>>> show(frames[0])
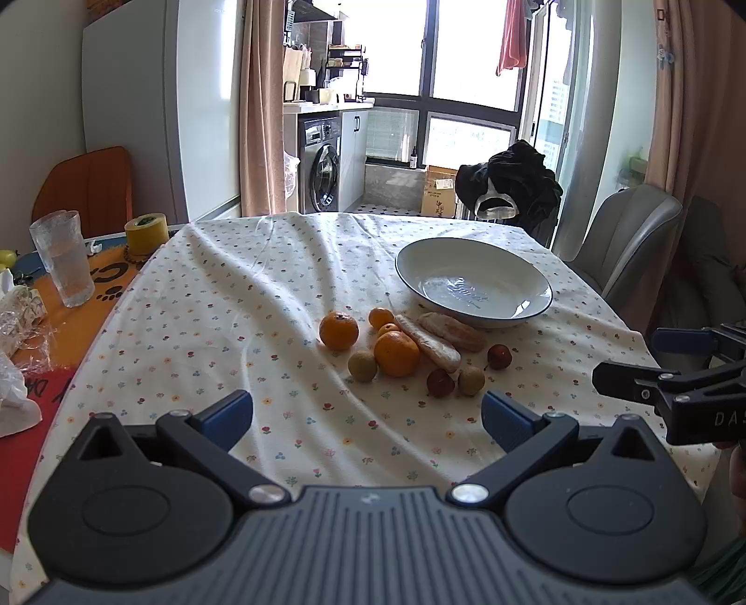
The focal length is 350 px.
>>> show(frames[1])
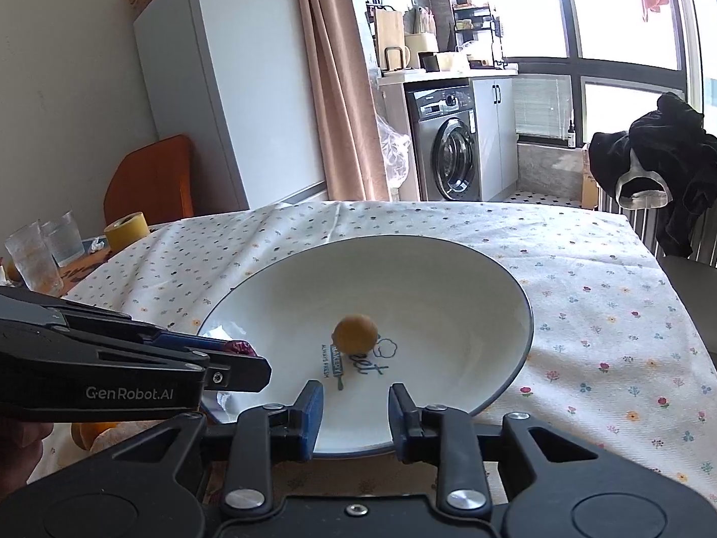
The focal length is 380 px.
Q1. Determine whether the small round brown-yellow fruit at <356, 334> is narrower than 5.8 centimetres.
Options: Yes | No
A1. Yes

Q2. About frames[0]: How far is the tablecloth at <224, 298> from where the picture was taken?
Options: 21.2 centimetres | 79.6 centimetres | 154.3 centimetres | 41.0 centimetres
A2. 41.0 centimetres

